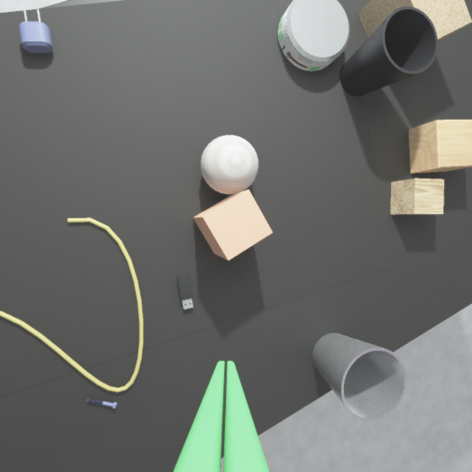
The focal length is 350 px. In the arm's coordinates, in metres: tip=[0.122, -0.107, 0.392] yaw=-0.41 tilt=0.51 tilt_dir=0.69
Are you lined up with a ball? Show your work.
Ball: pixel (229, 164)
Going straight down, the gripper lands at: (171, 264)
Offset right in the picture ≈ 0.056 m
Offset up in the picture ≈ 0.113 m
Picture right, in the arm's axes = (cos(yaw), sin(yaw)) = (cos(-0.41), sin(-0.41)) = (0.917, -0.399)
Picture up, in the arm's axes = (-sin(yaw), cos(yaw)) = (0.399, 0.917)
Move = offset right × picture right + offset up × picture up = 0.056 × (0.917, -0.399) + 0.113 × (0.399, 0.917) = (0.096, 0.081) m
New position = tip + move = (0.122, -0.107) + (0.096, 0.081) = (0.218, -0.026) m
Length of the move = √(0.096² + 0.081²) = 0.126 m
Lined up (within 0.02 m)? 0.126 ≥ 0.02, so no
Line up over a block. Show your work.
Block: pixel (233, 225)
Going straight down, the gripper lands at: (171, 264)
Offset right in the picture ≈ 0.057 m
Offset up in the picture ≈ 0.049 m
Picture right, in the arm's axes = (cos(yaw), sin(yaw)) = (cos(-0.41), sin(-0.41)) = (0.917, -0.399)
Picture up, in the arm's axes = (-sin(yaw), cos(yaw)) = (0.399, 0.917)
Move = offset right × picture right + offset up × picture up = 0.057 × (0.917, -0.399) + 0.049 × (0.399, 0.917) = (0.072, 0.022) m
New position = tip + move = (0.122, -0.107) + (0.072, 0.022) = (0.194, -0.085) m
Length of the move = √(0.072² + 0.022²) = 0.075 m
Lined up already (within 0.02 m)? 0.075 ≥ 0.02, so no
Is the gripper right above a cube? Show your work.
Cube: pixel (417, 196)
Going straight down, the gripper lands at: (171, 264)
Offset right in the picture ≈ 0.312 m
Offset up in the picture ≈ 0.088 m
Picture right, in the arm's axes = (cos(yaw), sin(yaw)) = (cos(-0.41), sin(-0.41)) = (0.917, -0.399)
Picture up, in the arm's axes = (-sin(yaw), cos(yaw)) = (0.399, 0.917)
Move = offset right × picture right + offset up × picture up = 0.312 × (0.917, -0.399) + 0.088 × (0.399, 0.917) = (0.321, -0.044) m
New position = tip + move = (0.122, -0.107) + (0.321, -0.044) = (0.443, -0.151) m
Length of the move = √(0.321² + (-0.044)²) = 0.324 m
Lined up (within 0.02 m)? 0.324 ≥ 0.02, so no
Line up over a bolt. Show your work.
Bolt: pixel (103, 403)
Going straight down, the gripper lands at: (171, 264)
Offset right in the picture ≈ -0.078 m
Offset up in the picture ≈ -0.161 m
Picture right, in the arm's axes = (cos(yaw), sin(yaw)) = (cos(-0.41), sin(-0.41)) = (0.917, -0.399)
Picture up, in the arm's axes = (-sin(yaw), cos(yaw)) = (0.399, 0.917)
Move = offset right × picture right + offset up × picture up = -0.078 × (0.917, -0.399) + (-0.161) × (0.399, 0.917) = (-0.136, -0.117) m
New position = tip + move = (0.122, -0.107) + (-0.136, -0.117) = (-0.014, -0.224) m
Length of the move = √((-0.136)² + (-0.117)²) = 0.179 m
Lined up already (within 0.02 m)? 0.179 ≥ 0.02, so no
